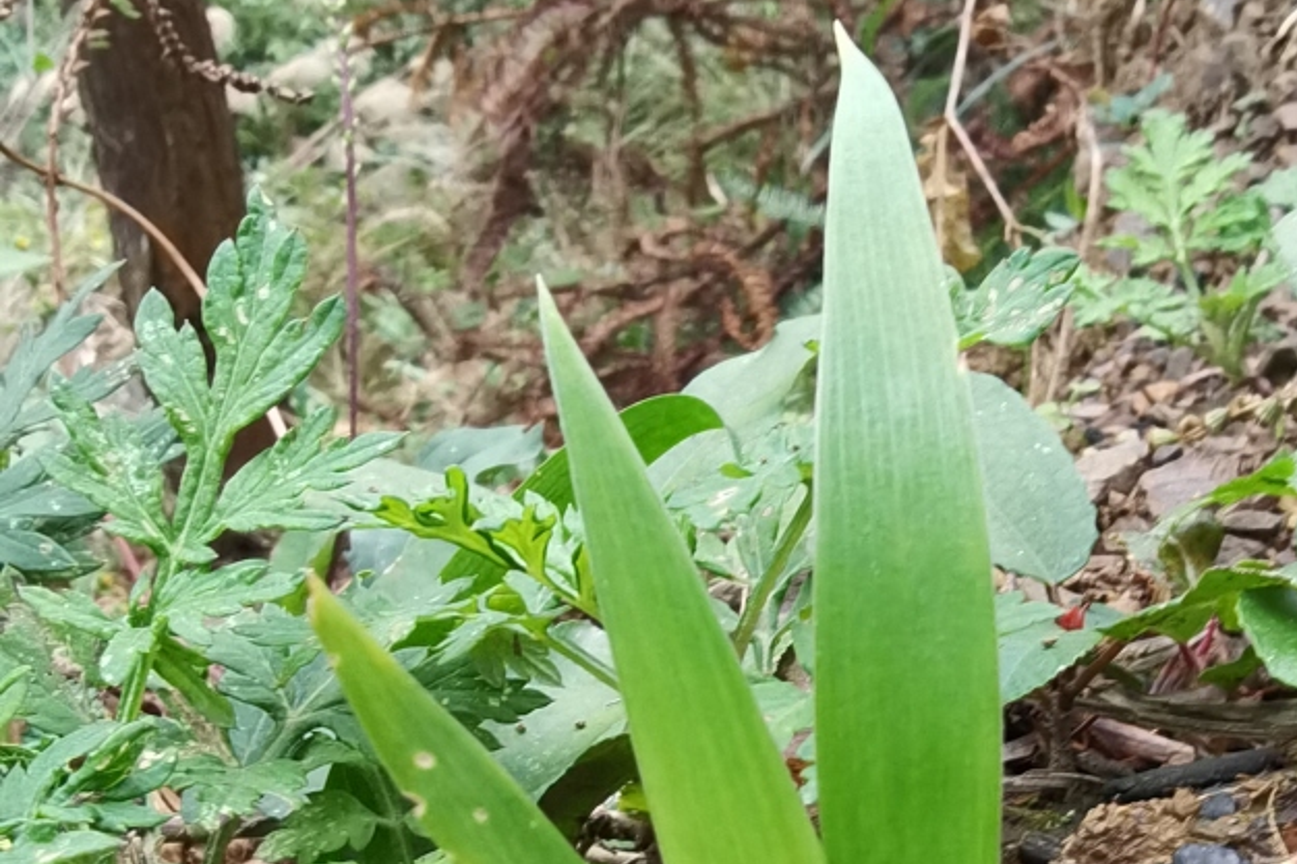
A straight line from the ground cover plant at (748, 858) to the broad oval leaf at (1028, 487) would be 15.8 cm long.
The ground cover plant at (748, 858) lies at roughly 25.2 cm from the camera.
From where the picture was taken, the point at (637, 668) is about 24.9 cm away.
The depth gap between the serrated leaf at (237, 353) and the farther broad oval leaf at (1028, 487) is 6.8 cm.
